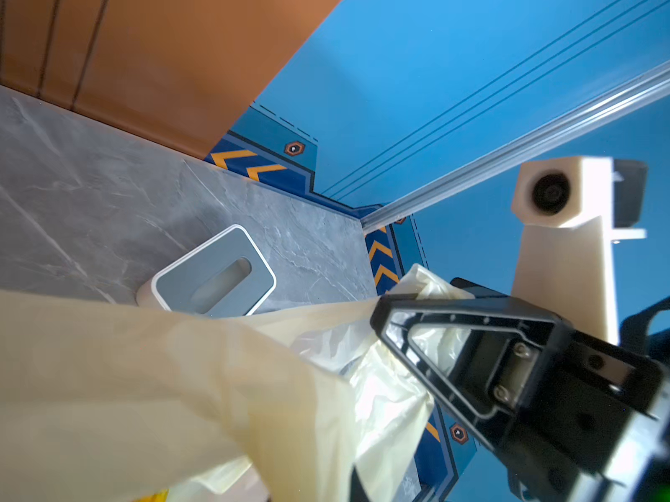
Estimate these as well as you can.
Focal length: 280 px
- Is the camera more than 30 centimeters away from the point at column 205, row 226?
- yes
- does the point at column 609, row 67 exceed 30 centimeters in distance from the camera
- yes
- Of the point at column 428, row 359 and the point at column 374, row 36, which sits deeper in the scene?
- the point at column 374, row 36
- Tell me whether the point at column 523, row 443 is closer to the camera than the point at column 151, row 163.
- yes
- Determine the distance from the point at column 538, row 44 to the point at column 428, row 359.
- 58.0 centimeters
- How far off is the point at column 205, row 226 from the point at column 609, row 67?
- 80.3 centimeters
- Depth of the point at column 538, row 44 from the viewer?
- 47.7 centimeters
